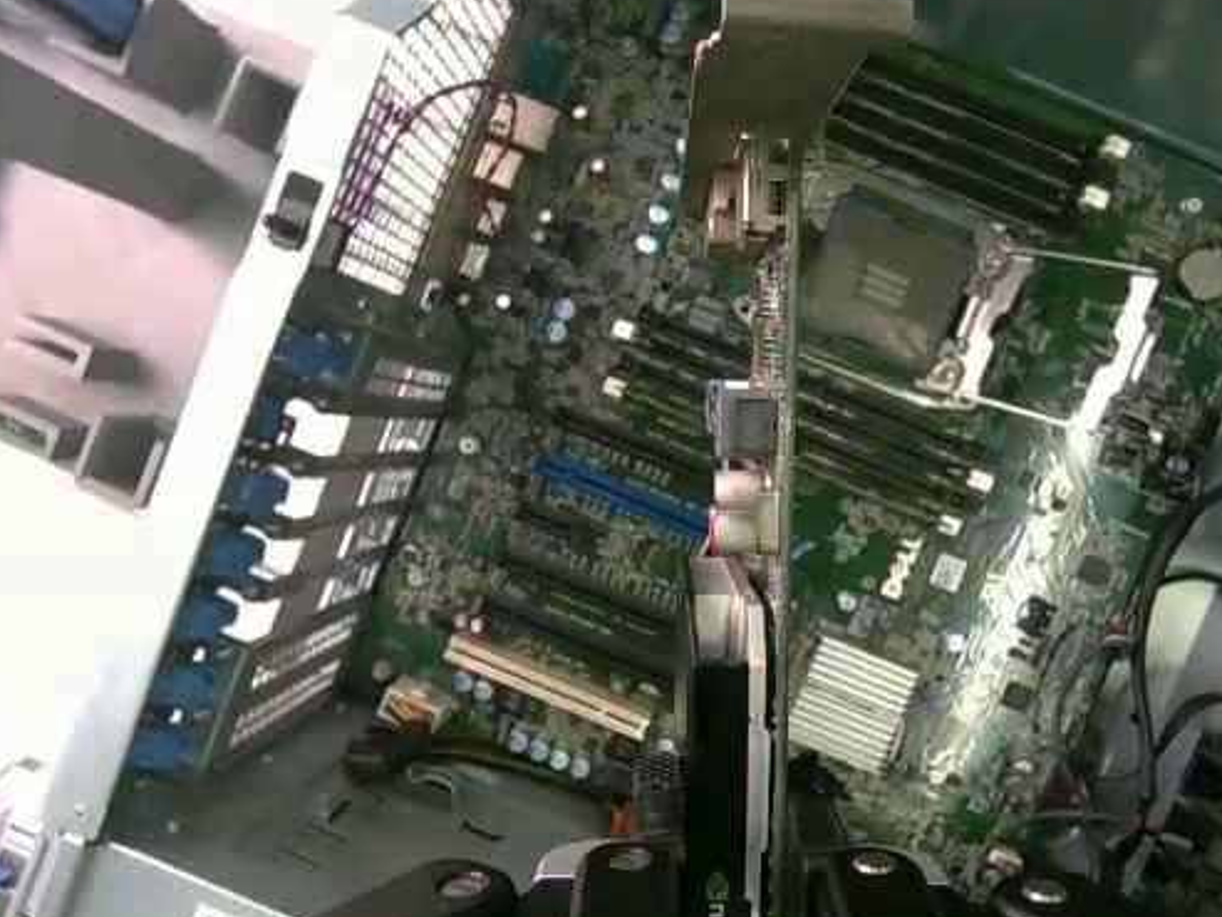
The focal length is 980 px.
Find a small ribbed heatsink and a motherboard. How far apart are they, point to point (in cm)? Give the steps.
Small ribbed heatsink: pixel (853, 700), depth ≈ 38.9 cm
Motherboard: pixel (987, 501), depth ≈ 38.5 cm
Offset across the image ≈ 9.5 cm
Depth offset = 38.9 - 38.5 = 0.4 cm
Total distance = sqrt(offset across the image^2 + depth offset^2) = sqrt(9.5^2 + 0.4^2) = 9.5 cm
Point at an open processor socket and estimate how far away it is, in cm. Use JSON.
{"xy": [903, 291], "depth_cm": 38.2}
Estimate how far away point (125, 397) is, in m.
0.413
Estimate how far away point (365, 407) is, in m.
0.307
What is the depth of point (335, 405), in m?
0.288
